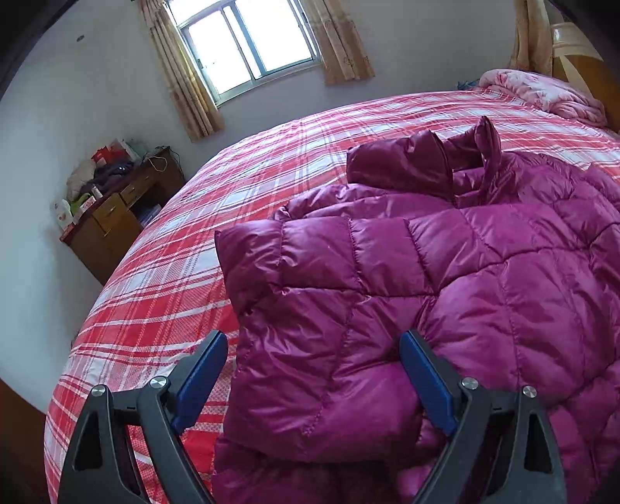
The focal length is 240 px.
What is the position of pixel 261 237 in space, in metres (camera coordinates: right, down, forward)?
(-0.031, -0.018, 0.141)

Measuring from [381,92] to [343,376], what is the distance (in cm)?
200.2

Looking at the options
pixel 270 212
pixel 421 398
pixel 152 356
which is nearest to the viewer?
pixel 421 398

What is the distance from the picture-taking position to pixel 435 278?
114mm

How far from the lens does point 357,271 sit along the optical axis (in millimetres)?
123

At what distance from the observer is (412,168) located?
0.19 metres

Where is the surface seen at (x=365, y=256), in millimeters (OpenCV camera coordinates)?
(28, -6, 126)

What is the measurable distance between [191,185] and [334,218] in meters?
0.72

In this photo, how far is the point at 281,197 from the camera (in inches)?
13.23

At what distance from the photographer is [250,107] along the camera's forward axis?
5.140 feet

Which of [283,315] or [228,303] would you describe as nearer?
[283,315]

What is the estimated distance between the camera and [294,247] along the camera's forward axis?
13.3 cm

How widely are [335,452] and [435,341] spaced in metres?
0.07

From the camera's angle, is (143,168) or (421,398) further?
(143,168)

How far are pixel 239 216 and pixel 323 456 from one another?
1.065 feet

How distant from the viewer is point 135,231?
129.8 cm

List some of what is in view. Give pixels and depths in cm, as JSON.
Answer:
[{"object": "brown wooden desk", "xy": [112, 221], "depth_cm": 111.4}]

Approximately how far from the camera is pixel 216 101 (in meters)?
1.53
